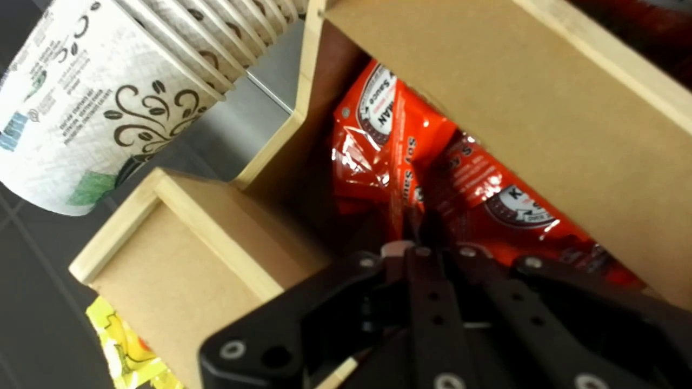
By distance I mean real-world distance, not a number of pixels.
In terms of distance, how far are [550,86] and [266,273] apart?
107mm

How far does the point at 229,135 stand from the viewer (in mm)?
406

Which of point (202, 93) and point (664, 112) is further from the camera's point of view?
point (202, 93)

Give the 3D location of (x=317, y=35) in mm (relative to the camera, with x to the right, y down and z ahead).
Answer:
(-12, -60, 148)

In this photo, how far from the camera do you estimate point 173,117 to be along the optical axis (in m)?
0.23

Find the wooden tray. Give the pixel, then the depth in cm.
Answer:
[530,108], 12.0 cm

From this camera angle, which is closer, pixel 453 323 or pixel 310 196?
pixel 453 323

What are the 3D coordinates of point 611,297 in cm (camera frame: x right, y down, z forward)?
(6.8, 2.6, 10.2)

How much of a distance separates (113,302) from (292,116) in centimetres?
11.0

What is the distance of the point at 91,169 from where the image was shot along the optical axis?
22.0 centimetres

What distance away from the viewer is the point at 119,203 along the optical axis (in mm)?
433

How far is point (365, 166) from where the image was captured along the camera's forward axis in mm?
186

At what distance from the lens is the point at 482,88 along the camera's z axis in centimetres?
12.4

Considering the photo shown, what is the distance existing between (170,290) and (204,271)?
0.01m

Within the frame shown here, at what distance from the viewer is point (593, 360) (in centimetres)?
7.4

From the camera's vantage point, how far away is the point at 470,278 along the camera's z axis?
0.11 m

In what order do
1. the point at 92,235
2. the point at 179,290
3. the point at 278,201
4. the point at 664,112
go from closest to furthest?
the point at 664,112, the point at 179,290, the point at 278,201, the point at 92,235

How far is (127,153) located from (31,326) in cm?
34.7
